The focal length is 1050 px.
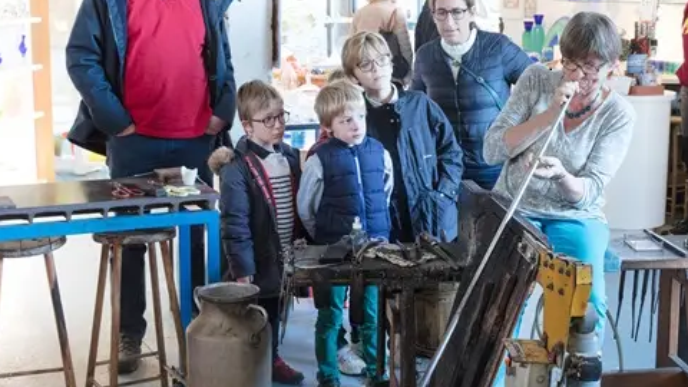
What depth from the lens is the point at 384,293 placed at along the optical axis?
2.94m

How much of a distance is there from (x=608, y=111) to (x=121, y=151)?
5.37 feet

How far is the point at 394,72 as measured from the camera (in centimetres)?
458

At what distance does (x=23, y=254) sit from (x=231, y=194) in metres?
0.63

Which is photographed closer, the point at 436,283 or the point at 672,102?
the point at 436,283

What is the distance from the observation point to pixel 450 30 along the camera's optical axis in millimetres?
3636

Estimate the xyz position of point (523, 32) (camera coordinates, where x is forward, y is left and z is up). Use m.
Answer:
(7.64, -1.33, 1.19)

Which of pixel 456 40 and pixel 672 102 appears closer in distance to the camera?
pixel 456 40

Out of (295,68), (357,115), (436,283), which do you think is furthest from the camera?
(295,68)

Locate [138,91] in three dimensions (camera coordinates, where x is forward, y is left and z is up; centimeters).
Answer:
(350, 67, 34)

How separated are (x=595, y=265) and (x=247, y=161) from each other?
1.18 m

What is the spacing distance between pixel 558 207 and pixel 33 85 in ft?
18.2

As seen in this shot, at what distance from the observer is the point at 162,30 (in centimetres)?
348

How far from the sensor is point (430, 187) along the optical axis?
3487 mm

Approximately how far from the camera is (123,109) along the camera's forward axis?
345 centimetres

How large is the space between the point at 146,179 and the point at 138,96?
0.32m

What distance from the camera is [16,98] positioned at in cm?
732

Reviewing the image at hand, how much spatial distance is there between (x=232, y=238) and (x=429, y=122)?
0.76m

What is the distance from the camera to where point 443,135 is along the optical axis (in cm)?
350

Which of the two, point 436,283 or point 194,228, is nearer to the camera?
point 436,283

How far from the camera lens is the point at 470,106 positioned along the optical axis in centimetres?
370

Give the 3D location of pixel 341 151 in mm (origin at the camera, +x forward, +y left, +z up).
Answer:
(3268, 6, 132)

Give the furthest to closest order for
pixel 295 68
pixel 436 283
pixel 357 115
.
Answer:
1. pixel 295 68
2. pixel 357 115
3. pixel 436 283
